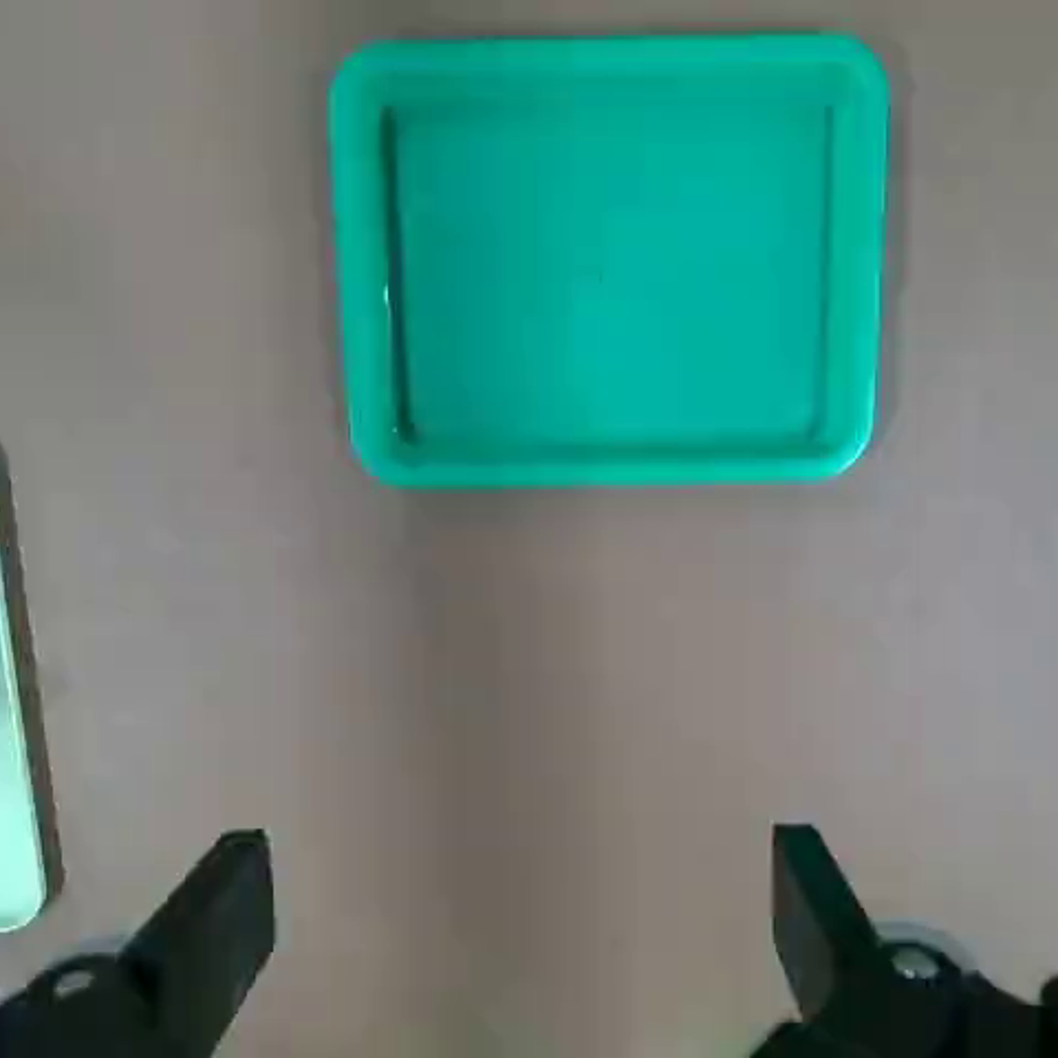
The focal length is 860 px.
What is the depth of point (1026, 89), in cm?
52.4
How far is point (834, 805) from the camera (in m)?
0.621
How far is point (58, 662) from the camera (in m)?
0.601
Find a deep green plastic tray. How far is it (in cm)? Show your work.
Pixel: (609, 243)
Endpoints: (340, 266), (880, 256)
Apparent size = sqrt((880 - 340)^2 + (266 - 256)^2) = 540 px
True size ≈ 33.2 cm
Depth = focal length * true size / apparent size = 860 * 33.2 / 540 = 52.9 cm
